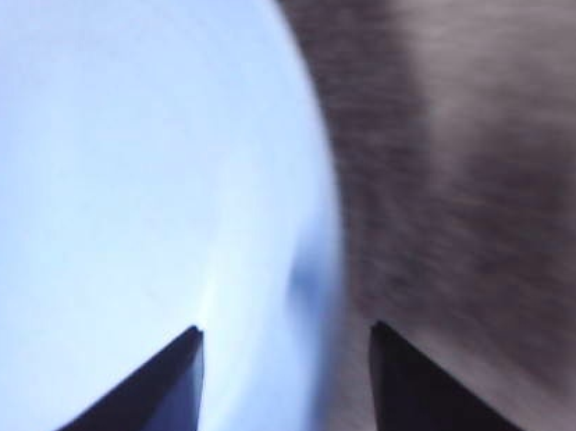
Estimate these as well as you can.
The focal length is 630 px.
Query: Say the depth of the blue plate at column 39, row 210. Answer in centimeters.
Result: 18.4 centimeters.
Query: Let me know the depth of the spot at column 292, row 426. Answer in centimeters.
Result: 14.9 centimeters.
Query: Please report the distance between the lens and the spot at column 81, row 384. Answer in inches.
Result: 7.1 inches.
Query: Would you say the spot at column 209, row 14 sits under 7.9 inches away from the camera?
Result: Yep.
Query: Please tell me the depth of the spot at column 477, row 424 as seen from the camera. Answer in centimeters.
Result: 8.5 centimeters.
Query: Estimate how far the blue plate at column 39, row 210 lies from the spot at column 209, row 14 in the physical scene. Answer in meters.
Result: 0.078 meters.
